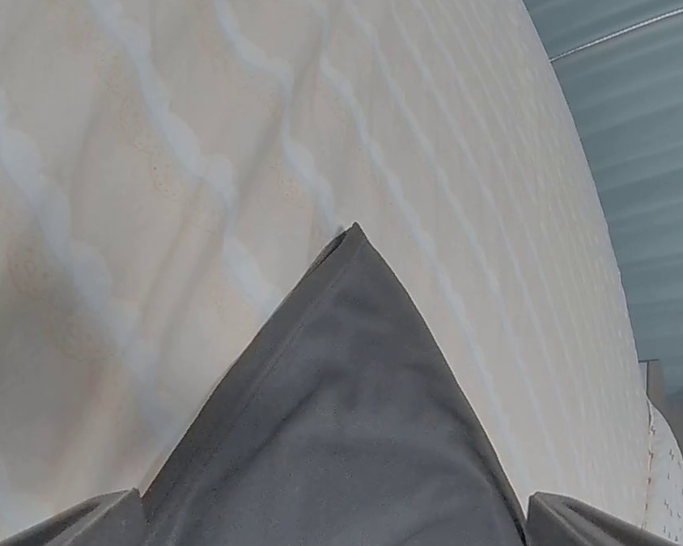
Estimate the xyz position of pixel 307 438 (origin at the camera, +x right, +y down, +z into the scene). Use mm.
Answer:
(-17, 83, 203)

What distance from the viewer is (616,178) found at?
50.51 inches

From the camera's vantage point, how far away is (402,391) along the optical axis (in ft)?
0.87

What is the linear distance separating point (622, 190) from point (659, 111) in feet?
0.98

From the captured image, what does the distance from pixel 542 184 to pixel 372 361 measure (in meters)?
0.52

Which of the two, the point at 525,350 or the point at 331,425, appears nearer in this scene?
the point at 331,425

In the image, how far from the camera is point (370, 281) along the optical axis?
0.850 feet

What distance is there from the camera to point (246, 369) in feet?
0.62

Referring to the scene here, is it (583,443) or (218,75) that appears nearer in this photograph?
(218,75)

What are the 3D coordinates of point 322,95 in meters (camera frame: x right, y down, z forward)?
(-0.013, -0.123, 0.281)

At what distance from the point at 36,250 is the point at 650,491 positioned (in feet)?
5.27

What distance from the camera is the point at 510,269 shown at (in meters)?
0.45

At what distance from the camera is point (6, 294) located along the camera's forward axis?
0.13 meters

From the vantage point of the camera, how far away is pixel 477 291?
1.263 feet

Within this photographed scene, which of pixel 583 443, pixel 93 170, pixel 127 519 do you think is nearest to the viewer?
pixel 127 519

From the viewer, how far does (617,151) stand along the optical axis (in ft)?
4.05

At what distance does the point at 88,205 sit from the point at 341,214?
15.3 cm

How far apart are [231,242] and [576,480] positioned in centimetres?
64.3

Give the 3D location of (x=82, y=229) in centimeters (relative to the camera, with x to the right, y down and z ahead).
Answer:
(-10.5, -1.9, 15.4)

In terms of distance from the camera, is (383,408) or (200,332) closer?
(200,332)

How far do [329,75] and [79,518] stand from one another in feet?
0.97

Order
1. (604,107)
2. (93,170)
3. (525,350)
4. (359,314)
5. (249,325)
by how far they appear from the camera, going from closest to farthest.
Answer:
(93,170), (249,325), (359,314), (525,350), (604,107)

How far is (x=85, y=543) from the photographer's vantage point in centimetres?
6.2
